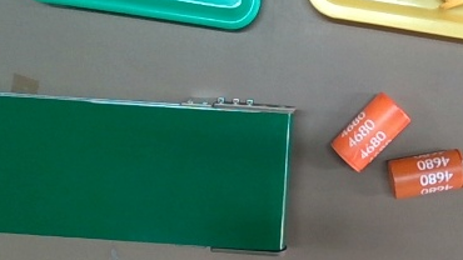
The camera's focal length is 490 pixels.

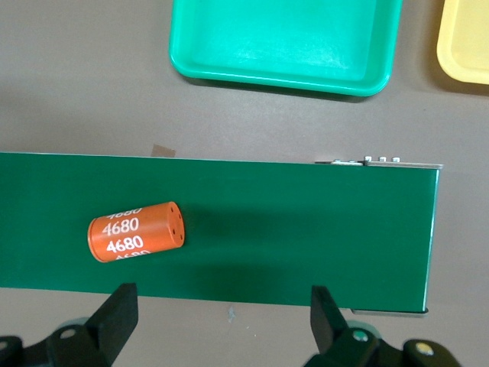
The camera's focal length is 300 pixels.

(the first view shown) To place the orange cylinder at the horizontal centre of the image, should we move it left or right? left
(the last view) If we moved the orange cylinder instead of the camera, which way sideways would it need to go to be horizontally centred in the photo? right
